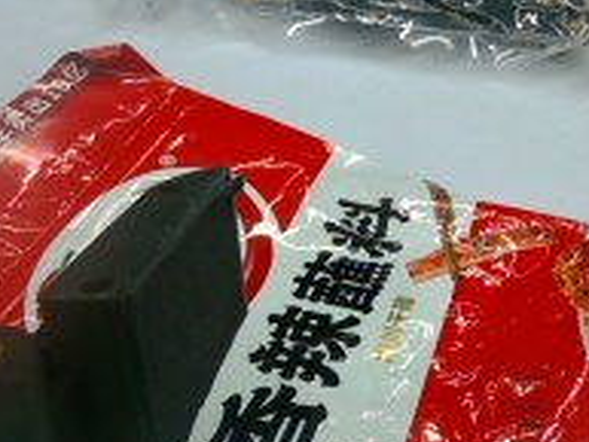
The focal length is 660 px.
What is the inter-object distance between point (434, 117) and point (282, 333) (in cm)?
13.5

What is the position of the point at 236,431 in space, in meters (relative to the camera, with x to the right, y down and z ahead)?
(-0.013, 0.051, 0.163)

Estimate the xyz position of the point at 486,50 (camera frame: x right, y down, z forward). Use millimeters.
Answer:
(90, -80, 300)

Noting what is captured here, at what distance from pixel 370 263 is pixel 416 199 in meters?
0.04

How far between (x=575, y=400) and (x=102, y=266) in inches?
4.96

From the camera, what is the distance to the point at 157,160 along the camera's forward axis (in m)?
0.23

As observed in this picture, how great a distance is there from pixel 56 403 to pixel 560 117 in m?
0.26

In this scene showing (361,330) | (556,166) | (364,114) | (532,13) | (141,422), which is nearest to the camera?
(141,422)

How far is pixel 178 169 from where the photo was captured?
233 millimetres

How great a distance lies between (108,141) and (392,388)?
13.0 centimetres

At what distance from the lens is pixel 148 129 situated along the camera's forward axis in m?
0.24

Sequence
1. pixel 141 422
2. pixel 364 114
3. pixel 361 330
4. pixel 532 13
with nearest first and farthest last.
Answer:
1. pixel 141 422
2. pixel 361 330
3. pixel 364 114
4. pixel 532 13

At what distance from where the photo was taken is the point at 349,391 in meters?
0.17

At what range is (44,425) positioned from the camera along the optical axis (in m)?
0.07

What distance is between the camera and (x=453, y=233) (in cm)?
21.4

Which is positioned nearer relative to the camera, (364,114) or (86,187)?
(86,187)

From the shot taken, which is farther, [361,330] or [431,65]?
[431,65]

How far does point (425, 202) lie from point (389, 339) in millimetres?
64

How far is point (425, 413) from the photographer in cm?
16.0

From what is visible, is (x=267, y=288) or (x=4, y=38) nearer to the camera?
(x=267, y=288)

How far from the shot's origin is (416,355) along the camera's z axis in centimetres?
17.5

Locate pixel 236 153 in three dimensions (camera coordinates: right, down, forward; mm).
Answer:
(-19, -23, 240)

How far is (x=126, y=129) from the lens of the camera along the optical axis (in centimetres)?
24.1
